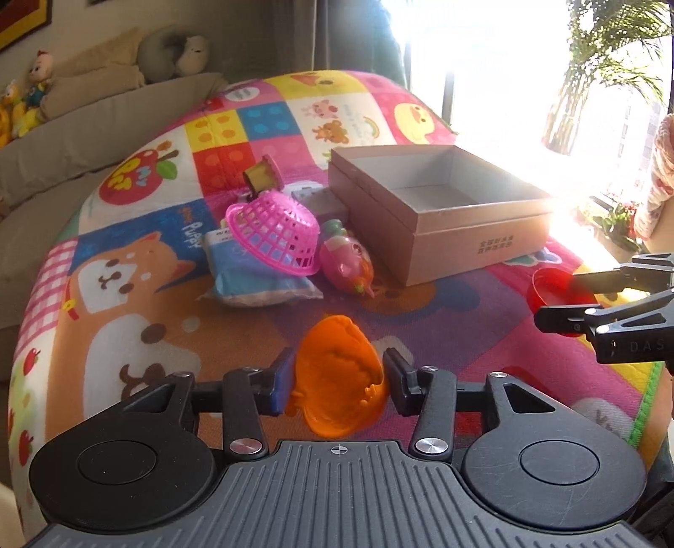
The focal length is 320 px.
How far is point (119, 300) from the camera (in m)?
0.243
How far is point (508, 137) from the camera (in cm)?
202.0
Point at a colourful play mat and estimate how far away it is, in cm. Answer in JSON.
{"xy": [139, 346], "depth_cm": 20.2}
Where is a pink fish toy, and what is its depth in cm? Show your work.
Position in the image: (348, 264)
Opposite edges: (327, 280), (362, 246)
Size in the image = sqrt((362 - 327)^2 + (280 - 246)^2) = 49 px
True size ≈ 3.7 cm
Distance from the camera = focal length * true size / size in the image = 320 * 3.7 / 49 = 24.2 cm
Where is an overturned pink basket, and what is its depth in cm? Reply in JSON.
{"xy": [274, 232], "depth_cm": 20.3}
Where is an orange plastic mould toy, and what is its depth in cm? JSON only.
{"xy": [337, 375], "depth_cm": 12.8}
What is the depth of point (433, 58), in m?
2.424
